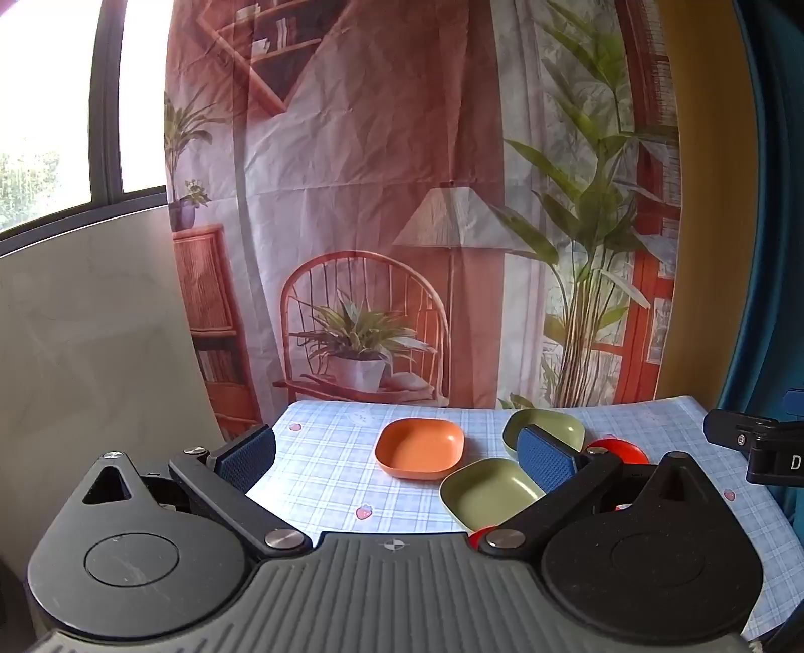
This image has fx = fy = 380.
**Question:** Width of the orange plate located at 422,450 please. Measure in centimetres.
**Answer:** 15.1 centimetres, roughly.

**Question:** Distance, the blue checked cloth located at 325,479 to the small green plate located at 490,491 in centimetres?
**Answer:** Roughly 27.4 centimetres.

